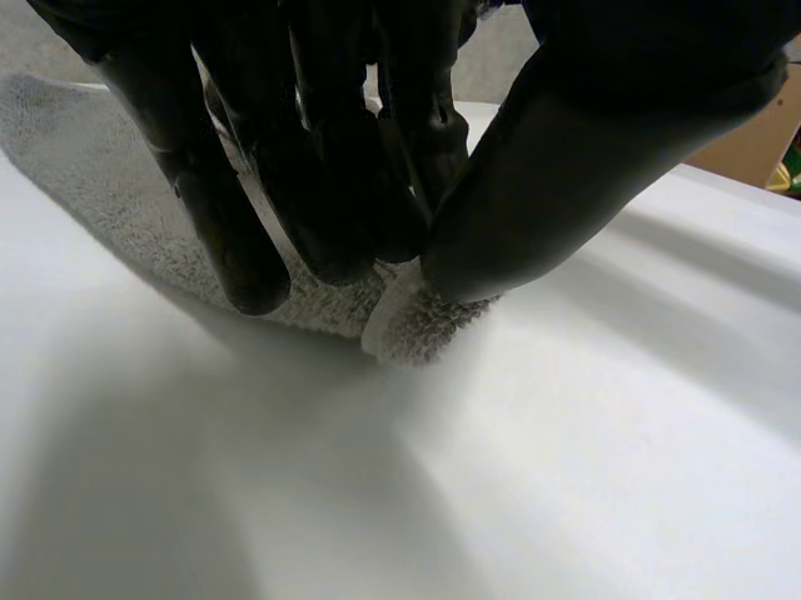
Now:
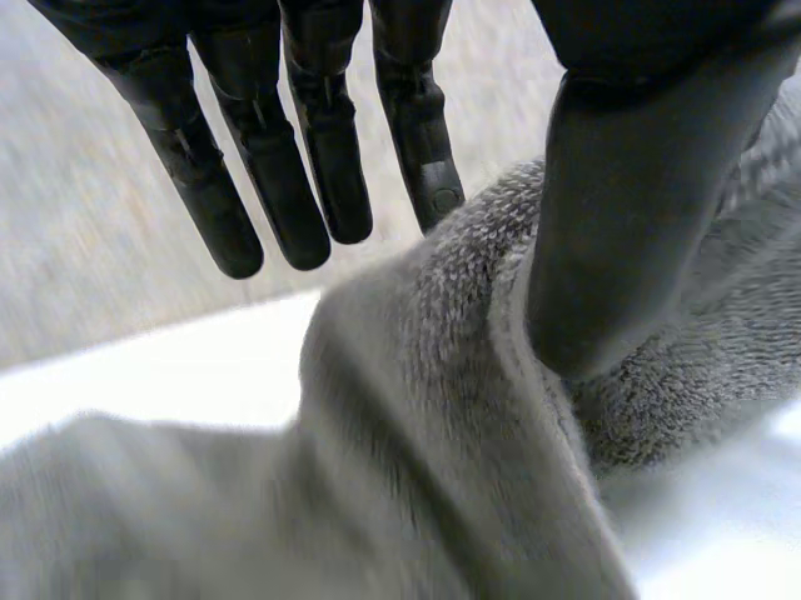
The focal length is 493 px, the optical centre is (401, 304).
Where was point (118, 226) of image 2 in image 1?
out of view
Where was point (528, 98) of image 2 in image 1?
out of view
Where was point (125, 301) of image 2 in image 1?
out of view
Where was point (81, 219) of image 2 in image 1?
out of view
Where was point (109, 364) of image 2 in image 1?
out of view
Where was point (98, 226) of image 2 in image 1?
out of view
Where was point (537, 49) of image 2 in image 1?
out of view
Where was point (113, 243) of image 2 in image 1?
out of view
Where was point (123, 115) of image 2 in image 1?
out of view
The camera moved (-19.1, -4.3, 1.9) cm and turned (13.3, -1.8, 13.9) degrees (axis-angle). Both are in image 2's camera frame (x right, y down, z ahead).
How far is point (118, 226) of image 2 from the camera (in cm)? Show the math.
In image 1: out of view, so can't triangulate
Depth ~ 54.0 cm
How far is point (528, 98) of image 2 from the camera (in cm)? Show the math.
In image 1: out of view, so can't triangulate
Depth ~ 86.7 cm
